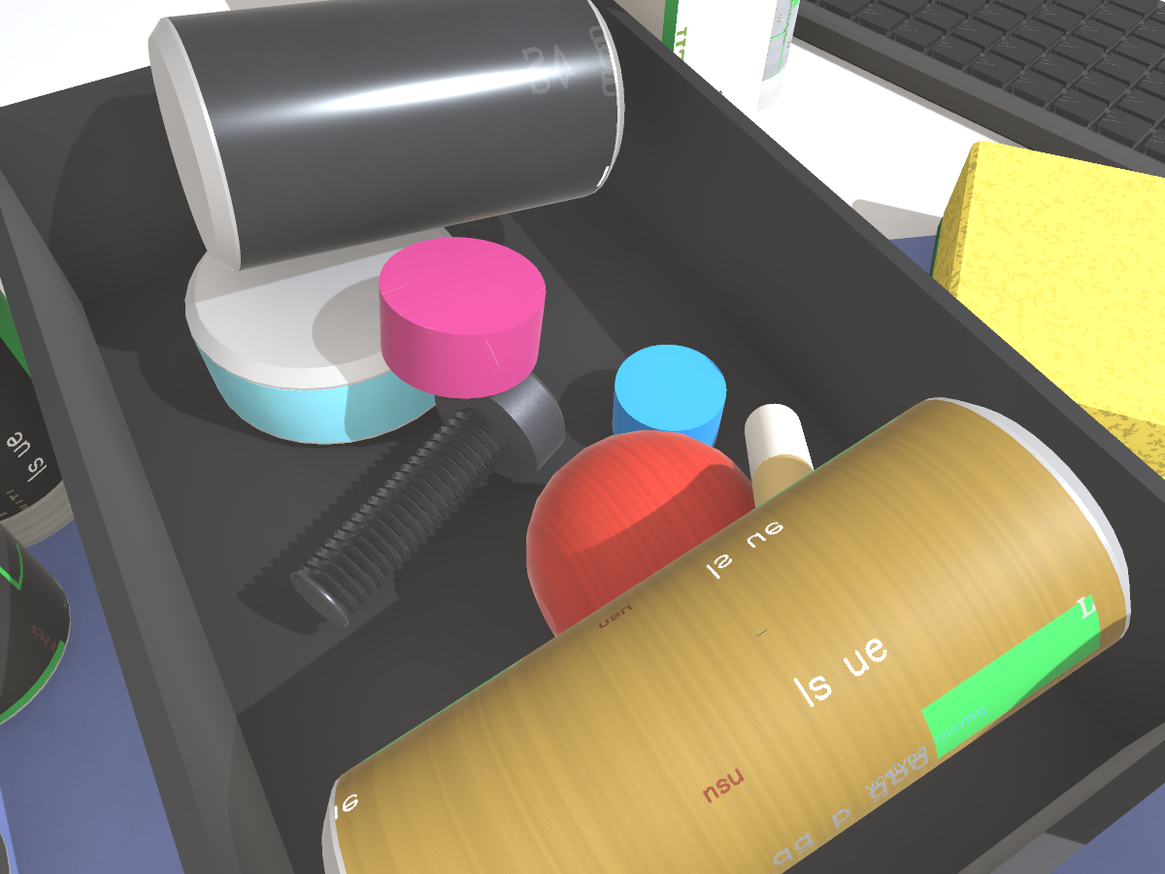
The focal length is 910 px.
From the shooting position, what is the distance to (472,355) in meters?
0.233

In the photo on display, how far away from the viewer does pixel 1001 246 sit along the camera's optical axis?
287 millimetres

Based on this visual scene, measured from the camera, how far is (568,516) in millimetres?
204

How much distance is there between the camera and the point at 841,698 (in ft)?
0.449

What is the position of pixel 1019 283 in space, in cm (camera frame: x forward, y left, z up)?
(27.8, -13.3, 4.7)

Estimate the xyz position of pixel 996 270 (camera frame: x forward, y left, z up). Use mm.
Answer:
(281, -127, 51)

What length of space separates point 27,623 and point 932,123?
1.242ft

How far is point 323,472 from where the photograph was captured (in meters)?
0.278

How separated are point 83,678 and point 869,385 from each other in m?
0.229

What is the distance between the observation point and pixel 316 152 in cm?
23.1

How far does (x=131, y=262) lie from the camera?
0.317 meters

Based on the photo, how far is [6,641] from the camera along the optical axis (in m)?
0.219

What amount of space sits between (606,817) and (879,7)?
0.399m

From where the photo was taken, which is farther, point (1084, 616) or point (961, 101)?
point (961, 101)

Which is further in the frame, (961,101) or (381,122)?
(961,101)

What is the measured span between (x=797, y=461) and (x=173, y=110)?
0.593 feet

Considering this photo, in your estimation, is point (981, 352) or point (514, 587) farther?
point (514, 587)
